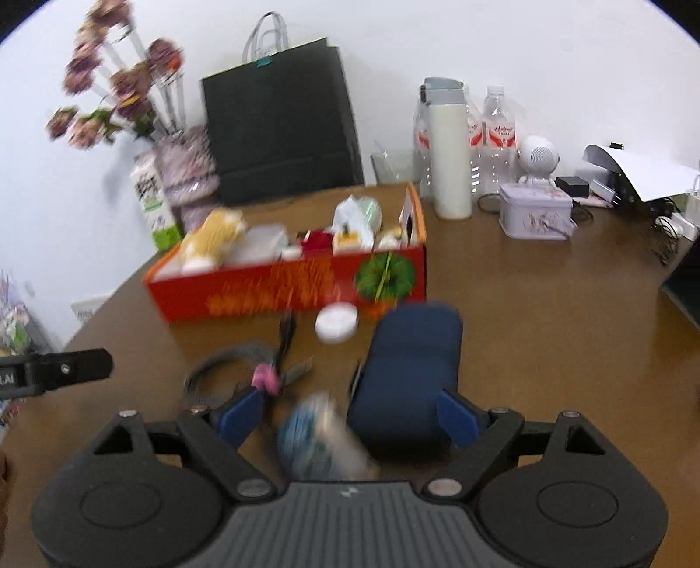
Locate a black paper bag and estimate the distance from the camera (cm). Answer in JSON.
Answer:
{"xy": [280, 131], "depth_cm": 47.0}

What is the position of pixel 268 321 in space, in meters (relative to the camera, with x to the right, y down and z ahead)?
(-0.087, 0.008, 0.339)

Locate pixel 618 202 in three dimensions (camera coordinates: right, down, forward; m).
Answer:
(0.537, -0.224, 0.456)

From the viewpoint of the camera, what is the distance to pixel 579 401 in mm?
192

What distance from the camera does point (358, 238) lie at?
34.9 cm

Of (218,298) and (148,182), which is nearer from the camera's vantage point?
(218,298)

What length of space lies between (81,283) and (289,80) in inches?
41.06

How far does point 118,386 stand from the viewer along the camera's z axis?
292mm

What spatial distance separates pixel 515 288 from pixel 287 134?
16.46 inches

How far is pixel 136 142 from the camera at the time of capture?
585mm

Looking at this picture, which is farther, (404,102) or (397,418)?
(404,102)

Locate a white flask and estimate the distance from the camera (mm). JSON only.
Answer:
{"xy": [449, 149], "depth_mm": 421}

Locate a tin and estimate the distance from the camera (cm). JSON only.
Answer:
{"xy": [536, 210], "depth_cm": 37.6}

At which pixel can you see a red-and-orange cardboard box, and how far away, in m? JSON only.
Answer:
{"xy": [280, 289], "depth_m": 0.317}

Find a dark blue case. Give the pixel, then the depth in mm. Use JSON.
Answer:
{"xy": [411, 367], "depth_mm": 216}

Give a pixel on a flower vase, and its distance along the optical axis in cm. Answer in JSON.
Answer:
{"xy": [188, 171], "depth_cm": 51.2}

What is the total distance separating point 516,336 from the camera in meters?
0.261

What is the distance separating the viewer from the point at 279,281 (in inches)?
12.25

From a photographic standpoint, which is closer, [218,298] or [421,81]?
[218,298]

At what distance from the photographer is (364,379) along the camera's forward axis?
21.7cm

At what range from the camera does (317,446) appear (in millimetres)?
184

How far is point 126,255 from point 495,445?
102.5cm
